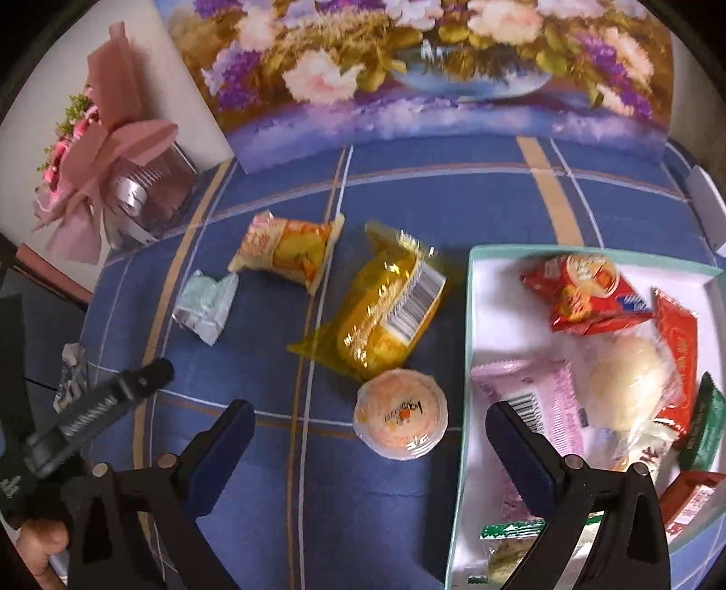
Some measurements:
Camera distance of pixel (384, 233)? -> 17.6 centimeters.
